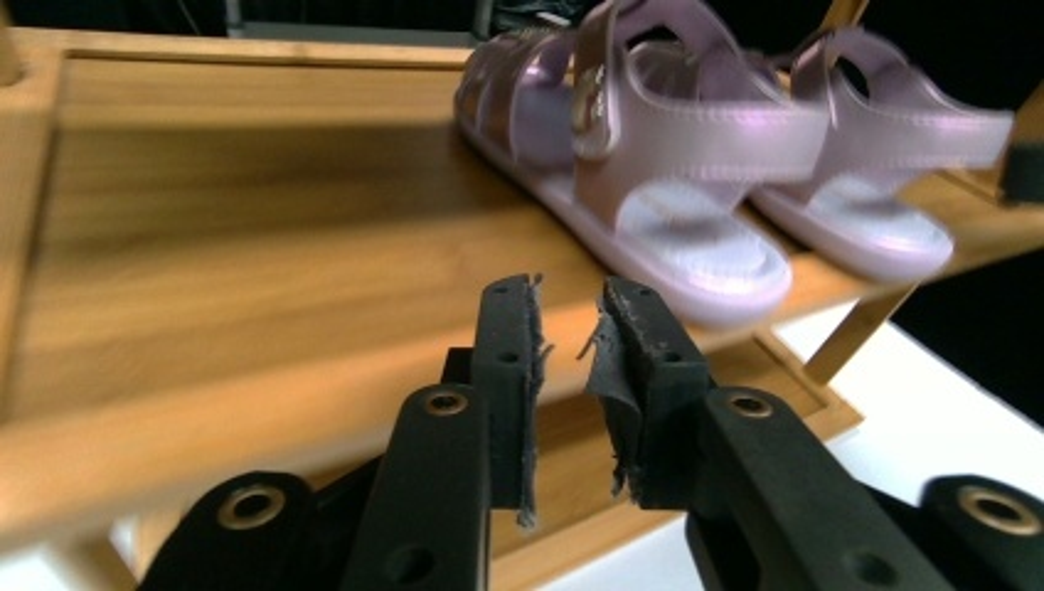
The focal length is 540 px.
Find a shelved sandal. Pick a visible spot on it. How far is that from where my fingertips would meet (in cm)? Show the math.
Where the fingertips would meet: at (567, 331), depth ≈ 11.4 cm
Shelved sandal: at (638, 148), depth ≈ 15.2 cm
Forward = object depth - fingertip depth = 15.2 - 11.4 = 3.8 cm
Right of the fingertips ≈ 2.4 cm
Down from the fingertips ≈ -4.9 cm
Straight-line distance = sqrt(forward^2 + right^2 + down^2) = sqrt(3.8^2 + 2.4^2 + (-4.9)^2) = 6.6 cm
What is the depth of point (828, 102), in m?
0.18
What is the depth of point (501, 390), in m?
0.08
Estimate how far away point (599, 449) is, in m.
0.34
